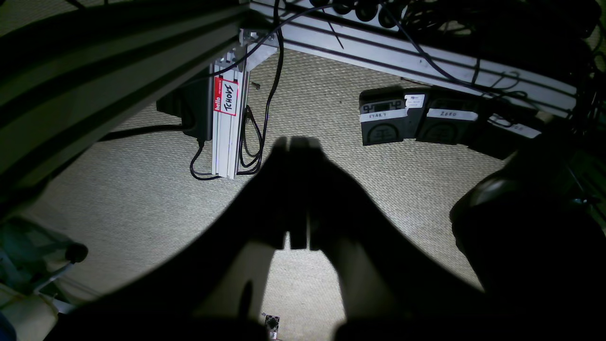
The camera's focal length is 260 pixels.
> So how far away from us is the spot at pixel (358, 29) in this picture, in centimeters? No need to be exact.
43 centimeters
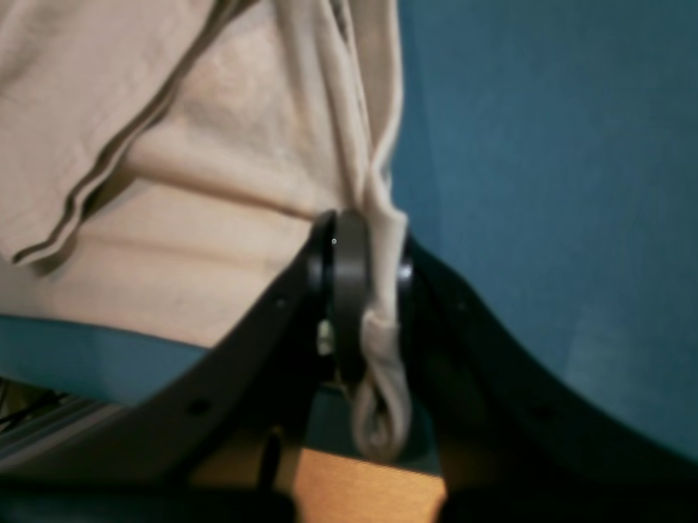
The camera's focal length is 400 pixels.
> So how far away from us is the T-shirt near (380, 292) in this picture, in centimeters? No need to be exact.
9 centimeters
